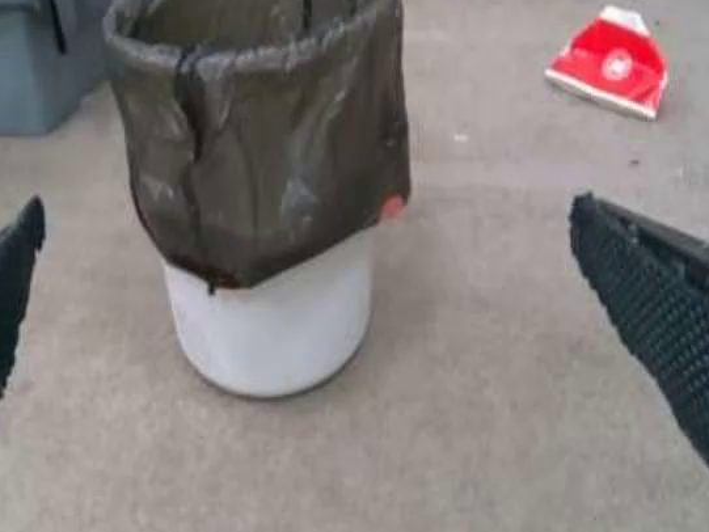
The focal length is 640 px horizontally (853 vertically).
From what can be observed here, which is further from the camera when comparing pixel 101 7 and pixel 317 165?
pixel 101 7

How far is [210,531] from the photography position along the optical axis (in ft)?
1.576

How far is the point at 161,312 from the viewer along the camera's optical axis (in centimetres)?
66.2

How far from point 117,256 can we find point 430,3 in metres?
0.817

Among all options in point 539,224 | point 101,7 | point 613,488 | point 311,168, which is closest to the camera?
point 311,168

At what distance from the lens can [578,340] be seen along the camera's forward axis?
0.620 metres

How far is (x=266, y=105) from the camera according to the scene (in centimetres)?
40.5

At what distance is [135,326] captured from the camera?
64.5 cm

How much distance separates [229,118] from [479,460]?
27.9cm

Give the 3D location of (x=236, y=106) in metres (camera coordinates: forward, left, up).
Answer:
(0.399, 0.074, 0.075)

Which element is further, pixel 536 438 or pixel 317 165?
pixel 536 438

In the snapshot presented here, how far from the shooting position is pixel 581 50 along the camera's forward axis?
98.4cm

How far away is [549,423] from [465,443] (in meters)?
0.069

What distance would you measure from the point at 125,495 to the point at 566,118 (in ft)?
2.272

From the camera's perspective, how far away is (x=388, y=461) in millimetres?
526

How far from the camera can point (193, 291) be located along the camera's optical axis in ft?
1.793

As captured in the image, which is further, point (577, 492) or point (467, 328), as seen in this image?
point (467, 328)

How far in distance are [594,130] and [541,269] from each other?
27.4cm

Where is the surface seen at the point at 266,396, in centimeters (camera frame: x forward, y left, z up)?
(57.1, 7.8, -8.6)

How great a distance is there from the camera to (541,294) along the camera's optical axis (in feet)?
2.184

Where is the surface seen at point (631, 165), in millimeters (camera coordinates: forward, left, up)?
(831, -327, 92)

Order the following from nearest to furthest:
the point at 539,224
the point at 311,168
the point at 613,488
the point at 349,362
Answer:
the point at 311,168, the point at 613,488, the point at 349,362, the point at 539,224

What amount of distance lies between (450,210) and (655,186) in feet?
0.765
